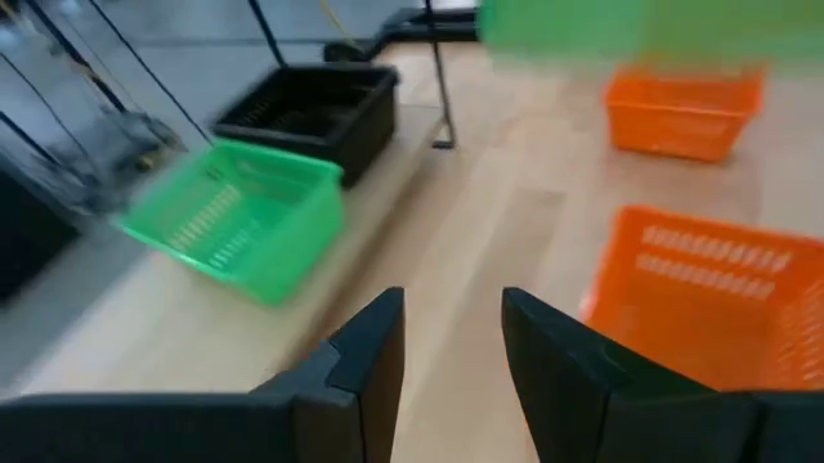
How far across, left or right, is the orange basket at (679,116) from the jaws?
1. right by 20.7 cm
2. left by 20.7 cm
1
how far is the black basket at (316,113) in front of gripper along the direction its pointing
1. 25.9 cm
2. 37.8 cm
2
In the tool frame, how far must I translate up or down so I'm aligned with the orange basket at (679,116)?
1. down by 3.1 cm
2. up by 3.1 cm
2
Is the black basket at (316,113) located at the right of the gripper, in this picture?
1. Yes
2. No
2
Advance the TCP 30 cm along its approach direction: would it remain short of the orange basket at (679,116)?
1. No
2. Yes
1
